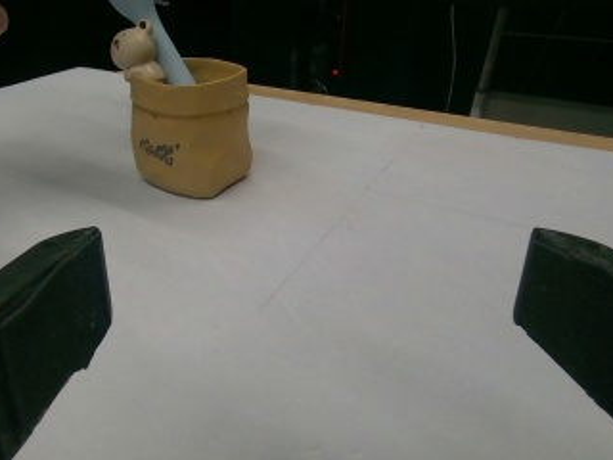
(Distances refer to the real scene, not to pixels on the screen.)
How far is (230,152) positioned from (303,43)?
1596 mm

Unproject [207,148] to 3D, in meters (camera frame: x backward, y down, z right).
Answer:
(-0.259, -0.051, -0.062)

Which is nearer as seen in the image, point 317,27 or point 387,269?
point 387,269

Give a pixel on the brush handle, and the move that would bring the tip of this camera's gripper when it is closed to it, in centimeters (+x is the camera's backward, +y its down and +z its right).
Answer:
(163,46), offset (-14.4, -12.2, -9.1)

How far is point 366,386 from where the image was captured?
0.162m

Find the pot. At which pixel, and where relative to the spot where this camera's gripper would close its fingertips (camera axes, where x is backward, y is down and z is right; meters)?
[190,129], offset (-0.138, -0.068, -0.072)

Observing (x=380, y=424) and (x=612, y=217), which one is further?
(x=612, y=217)

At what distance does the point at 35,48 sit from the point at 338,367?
1307 mm

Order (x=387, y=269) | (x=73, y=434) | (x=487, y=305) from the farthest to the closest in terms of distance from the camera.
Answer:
1. (x=387, y=269)
2. (x=487, y=305)
3. (x=73, y=434)

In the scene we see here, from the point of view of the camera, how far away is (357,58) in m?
1.740

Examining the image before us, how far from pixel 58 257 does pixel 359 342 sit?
0.136 m

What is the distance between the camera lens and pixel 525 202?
0.921ft

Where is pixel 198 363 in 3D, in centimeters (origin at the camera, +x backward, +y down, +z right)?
(-16.8, 5.5, -4.4)

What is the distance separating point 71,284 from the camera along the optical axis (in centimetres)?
7.0

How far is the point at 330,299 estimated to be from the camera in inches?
7.90

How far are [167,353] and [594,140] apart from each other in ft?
1.316

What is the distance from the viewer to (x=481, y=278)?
0.712ft

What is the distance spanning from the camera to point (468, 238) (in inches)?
9.66

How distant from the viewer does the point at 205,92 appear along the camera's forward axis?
0.790ft
